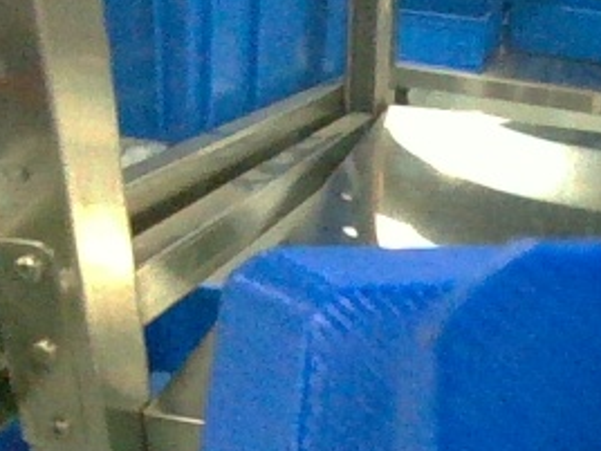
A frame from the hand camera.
[request] distance from camera to the spot at (532,164)?
[reply] Approximately 91.9 centimeters.
[request] Does the rack post at (37,209) fall at a range of less than 70 centimeters from the camera?
[reply] Yep.
[request] How much distance separates the camera from the spot at (182,57)?
[reply] Approximately 82.4 centimeters.
[request] Between the spot at (81,265) and the spot at (353,122), how much farther out is the latter?
[reply] Approximately 55.0 centimeters.
[request] What depth does the camera see the spot at (48,10) at?
[reply] Approximately 42.2 centimeters.
